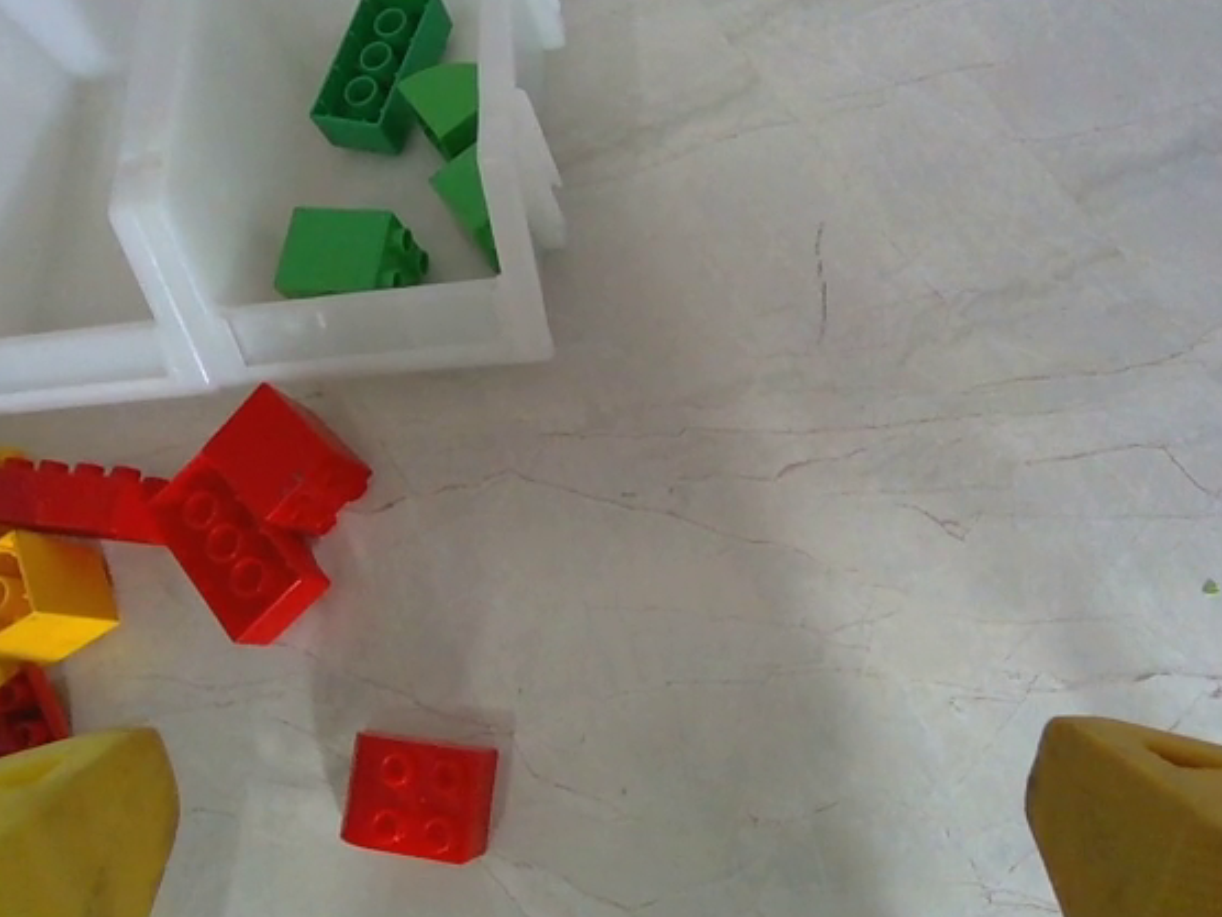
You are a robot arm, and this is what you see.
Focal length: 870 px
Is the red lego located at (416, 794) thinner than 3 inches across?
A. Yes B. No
A
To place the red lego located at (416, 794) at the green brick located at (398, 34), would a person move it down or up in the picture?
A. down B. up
B
